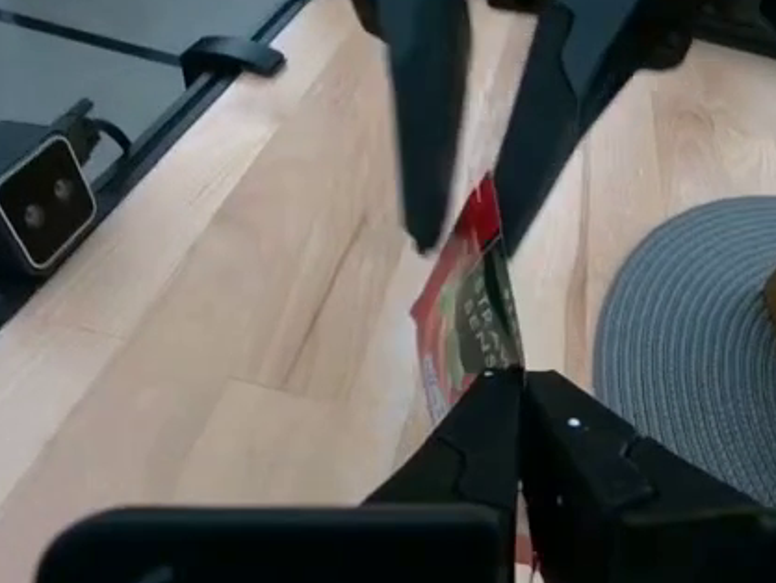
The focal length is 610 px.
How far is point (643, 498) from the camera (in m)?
0.061
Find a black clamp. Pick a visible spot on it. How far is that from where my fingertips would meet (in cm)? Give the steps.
Where the fingertips would meet: pixel (519, 382), depth ≈ 10.9 cm
Black clamp: pixel (218, 54), depth ≈ 38.4 cm
Ahead = object depth - fingertip depth = 38.4 - 10.9 = 27.5 cm
Right of the fingertips ≈ -16.4 cm
Down from the fingertips ≈ -16.0 cm
Distance = √(ahead² + right² + down²) = √(27.5² + (-16.4)² + (-16.0)²) = 35.8 cm
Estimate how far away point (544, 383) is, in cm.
9.6
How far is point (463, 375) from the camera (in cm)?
12.2
